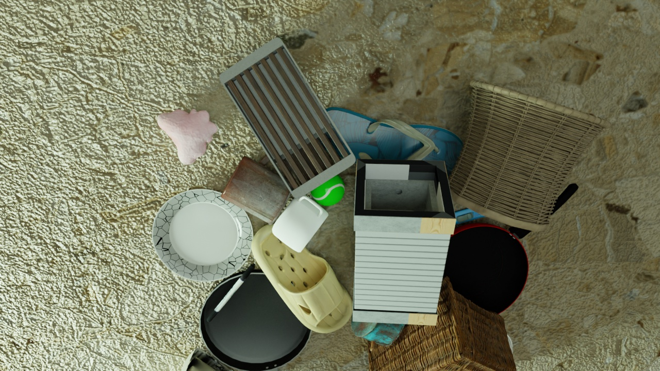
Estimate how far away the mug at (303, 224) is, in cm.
85.8
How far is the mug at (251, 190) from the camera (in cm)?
86.2
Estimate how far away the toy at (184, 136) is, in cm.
83.7
